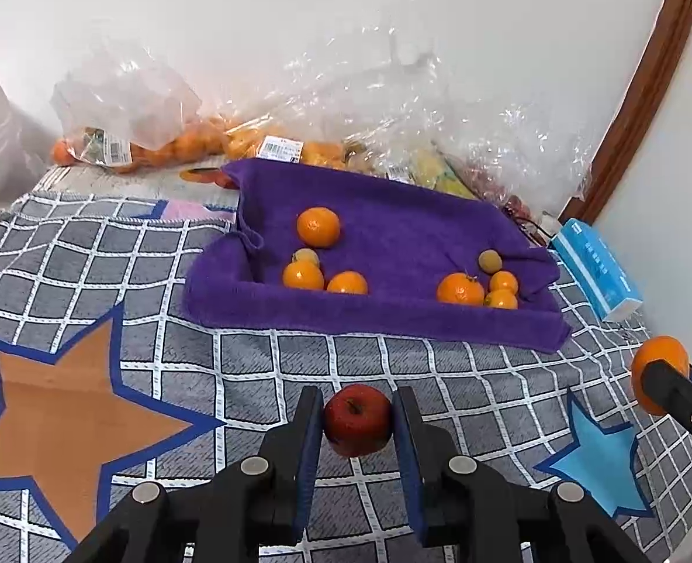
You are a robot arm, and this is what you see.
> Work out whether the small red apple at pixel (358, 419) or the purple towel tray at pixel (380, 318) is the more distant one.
the purple towel tray
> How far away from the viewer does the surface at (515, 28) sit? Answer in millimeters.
approx. 426 mm
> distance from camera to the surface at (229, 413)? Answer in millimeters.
approx. 201 mm
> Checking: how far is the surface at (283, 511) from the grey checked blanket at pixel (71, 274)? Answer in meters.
approx. 0.28 m
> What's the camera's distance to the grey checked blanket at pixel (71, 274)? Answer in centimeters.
approx. 24 cm
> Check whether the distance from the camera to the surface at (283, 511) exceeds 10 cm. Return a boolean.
false
